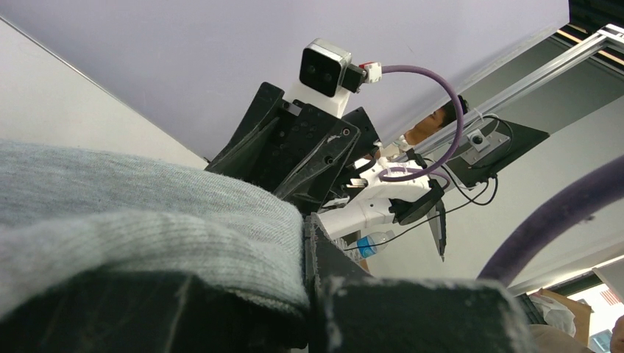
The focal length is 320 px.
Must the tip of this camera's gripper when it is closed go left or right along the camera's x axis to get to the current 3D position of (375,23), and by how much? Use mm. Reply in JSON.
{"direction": "right", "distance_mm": 154}

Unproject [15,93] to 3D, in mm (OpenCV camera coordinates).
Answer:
(-443, -132, 473)

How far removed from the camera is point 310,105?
0.308 metres

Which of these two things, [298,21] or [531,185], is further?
[531,185]

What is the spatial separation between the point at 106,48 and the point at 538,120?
314.2 centimetres

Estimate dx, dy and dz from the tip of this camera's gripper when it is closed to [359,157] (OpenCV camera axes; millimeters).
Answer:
(63, -45, 226)

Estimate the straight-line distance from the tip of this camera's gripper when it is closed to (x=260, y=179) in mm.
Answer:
166

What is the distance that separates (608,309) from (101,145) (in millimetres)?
2911

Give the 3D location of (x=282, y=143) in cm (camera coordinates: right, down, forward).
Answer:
(-2.6, -3.6, 31.0)

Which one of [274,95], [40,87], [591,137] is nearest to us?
[274,95]

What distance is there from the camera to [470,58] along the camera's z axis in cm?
87.0

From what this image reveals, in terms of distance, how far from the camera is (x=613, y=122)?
2.379m

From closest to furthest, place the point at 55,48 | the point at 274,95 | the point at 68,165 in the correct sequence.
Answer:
the point at 68,165 < the point at 274,95 < the point at 55,48

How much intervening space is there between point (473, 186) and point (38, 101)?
898 millimetres

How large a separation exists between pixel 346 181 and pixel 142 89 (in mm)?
520

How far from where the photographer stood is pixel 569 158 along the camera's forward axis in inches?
94.43

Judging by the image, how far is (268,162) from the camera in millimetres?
310

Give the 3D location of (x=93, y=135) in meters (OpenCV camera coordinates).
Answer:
(-0.376, -0.078, 0.546)

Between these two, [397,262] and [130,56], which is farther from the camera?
[397,262]

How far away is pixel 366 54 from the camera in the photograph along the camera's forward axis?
769mm

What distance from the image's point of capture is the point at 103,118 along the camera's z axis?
58.6 centimetres

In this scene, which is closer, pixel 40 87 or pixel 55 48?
pixel 40 87

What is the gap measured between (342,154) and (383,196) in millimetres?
290

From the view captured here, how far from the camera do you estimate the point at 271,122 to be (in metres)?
0.301

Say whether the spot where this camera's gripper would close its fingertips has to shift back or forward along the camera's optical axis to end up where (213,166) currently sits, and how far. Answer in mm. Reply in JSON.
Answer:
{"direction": "forward", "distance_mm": 99}

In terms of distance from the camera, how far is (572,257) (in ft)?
6.593
